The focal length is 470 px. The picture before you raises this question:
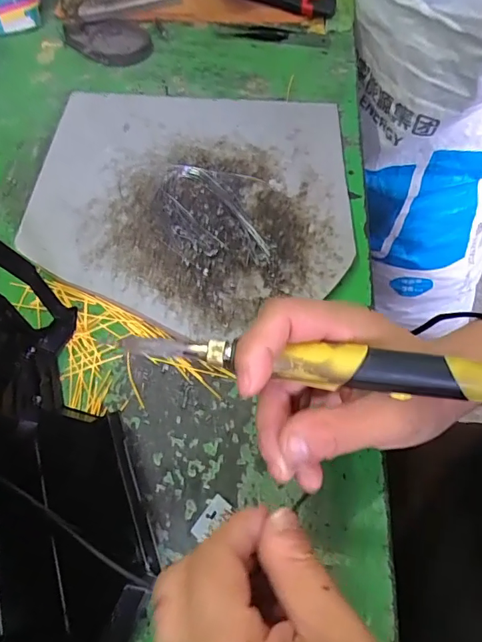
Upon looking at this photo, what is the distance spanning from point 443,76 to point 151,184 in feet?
1.124

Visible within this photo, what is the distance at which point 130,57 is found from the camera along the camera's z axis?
1.687 ft

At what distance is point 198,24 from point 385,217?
0.372 m

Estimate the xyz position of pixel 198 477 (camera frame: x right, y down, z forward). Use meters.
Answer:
(-0.025, 0.093, 0.278)

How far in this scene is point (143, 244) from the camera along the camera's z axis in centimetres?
35.8

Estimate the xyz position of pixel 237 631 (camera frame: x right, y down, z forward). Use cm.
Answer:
(-0.1, 9.6, 14.6)

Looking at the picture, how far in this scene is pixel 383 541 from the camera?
0.853 ft

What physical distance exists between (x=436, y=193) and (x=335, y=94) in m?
0.272

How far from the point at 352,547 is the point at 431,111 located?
483mm

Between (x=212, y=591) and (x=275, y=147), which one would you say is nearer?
(x=212, y=591)

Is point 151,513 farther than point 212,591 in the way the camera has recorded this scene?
Yes

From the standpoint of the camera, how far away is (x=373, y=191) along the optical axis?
2.255 feet

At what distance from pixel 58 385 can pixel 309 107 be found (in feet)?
1.116

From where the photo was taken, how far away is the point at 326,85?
490 millimetres

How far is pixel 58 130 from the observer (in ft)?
1.416

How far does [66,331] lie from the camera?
12.21 inches

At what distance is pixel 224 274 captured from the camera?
342mm

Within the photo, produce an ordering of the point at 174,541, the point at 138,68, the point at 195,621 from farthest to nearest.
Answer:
the point at 138,68
the point at 174,541
the point at 195,621

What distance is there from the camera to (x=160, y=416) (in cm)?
29.7

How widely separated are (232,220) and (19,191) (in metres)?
0.189

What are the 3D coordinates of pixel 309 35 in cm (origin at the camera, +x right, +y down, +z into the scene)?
(7.8, -32.4, 53.4)

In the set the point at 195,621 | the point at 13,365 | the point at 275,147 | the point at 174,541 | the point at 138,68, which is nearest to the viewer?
the point at 195,621

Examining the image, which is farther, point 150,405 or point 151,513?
point 150,405
